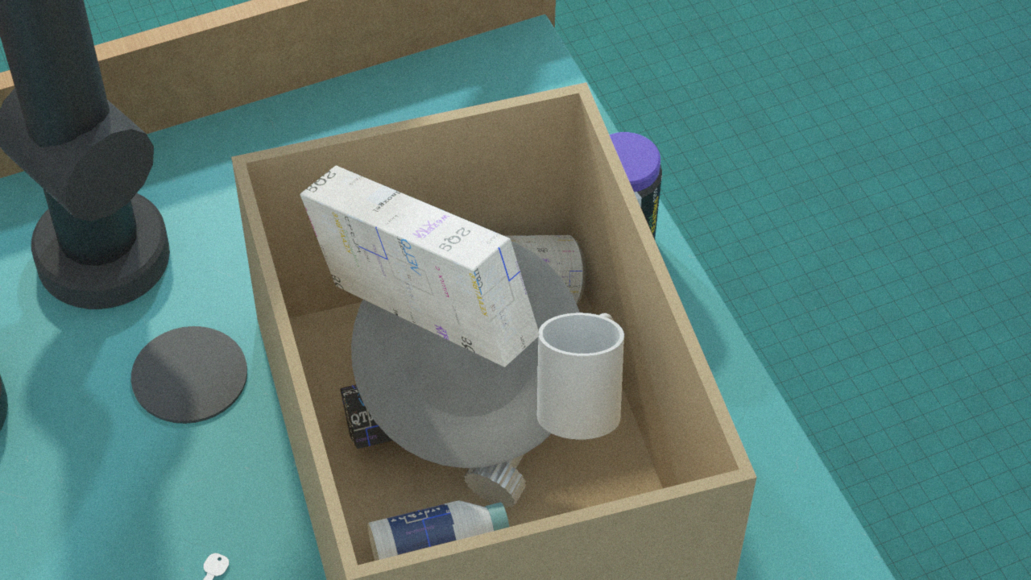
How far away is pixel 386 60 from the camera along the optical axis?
6.353ft

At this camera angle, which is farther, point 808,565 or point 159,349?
point 159,349

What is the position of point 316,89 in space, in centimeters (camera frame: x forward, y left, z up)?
(191.5, 19.5, 19.6)

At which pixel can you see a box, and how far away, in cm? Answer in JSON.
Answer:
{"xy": [422, 264], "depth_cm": 144.9}

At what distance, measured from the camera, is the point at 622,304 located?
163.4cm

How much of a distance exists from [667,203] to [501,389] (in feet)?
4.059

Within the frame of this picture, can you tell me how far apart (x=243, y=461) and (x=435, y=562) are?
35.0 cm

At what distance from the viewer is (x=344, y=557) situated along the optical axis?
53.19 inches

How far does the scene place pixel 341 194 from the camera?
150.7 cm

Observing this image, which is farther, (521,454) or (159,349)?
(159,349)

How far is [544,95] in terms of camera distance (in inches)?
63.58

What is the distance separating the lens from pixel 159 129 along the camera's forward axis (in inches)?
73.99

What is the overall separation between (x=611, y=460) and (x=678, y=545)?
0.223 metres

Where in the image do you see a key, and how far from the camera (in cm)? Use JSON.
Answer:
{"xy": [215, 566], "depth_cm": 159.1}

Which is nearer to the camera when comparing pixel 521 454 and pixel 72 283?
pixel 521 454

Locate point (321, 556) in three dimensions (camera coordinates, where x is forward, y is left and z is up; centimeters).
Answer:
(158.1, 15.7, -21.6)

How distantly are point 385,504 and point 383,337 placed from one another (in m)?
0.145

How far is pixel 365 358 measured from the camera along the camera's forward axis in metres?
1.583

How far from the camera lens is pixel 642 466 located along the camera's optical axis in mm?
1653
